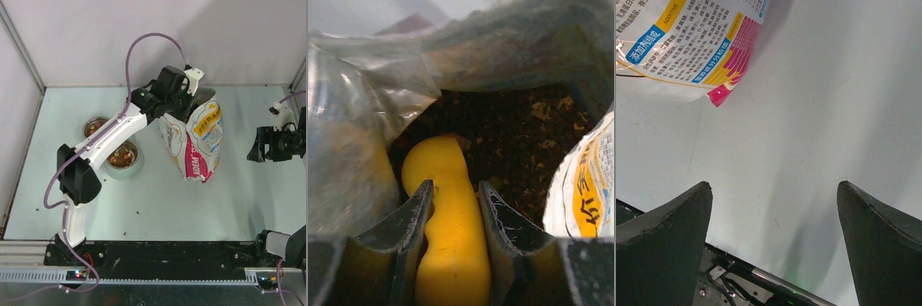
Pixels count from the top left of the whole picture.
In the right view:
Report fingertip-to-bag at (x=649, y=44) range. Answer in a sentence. The distance from the fingertips to the bag at (x=649, y=44) is 13.0 centimeters.
